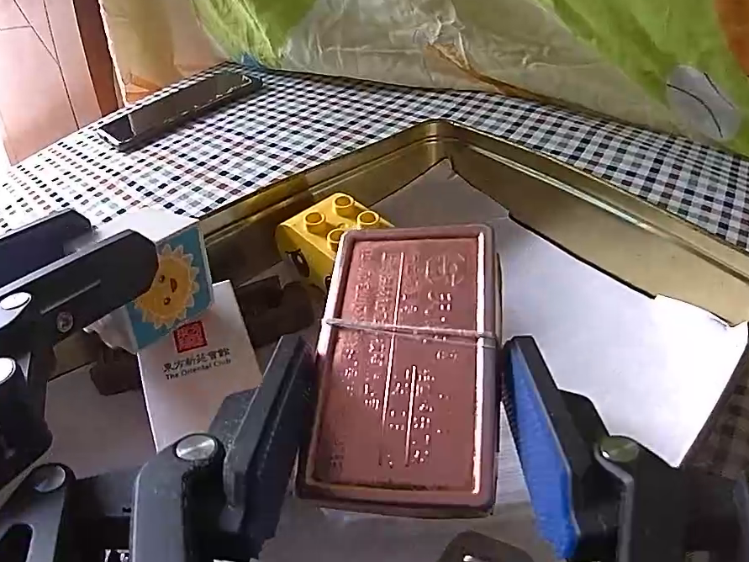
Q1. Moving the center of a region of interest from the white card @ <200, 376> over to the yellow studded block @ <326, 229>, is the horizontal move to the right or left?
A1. Right

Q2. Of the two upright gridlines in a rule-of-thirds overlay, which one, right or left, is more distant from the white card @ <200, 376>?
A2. Right

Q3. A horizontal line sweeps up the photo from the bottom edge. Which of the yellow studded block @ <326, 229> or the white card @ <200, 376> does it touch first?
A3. The white card

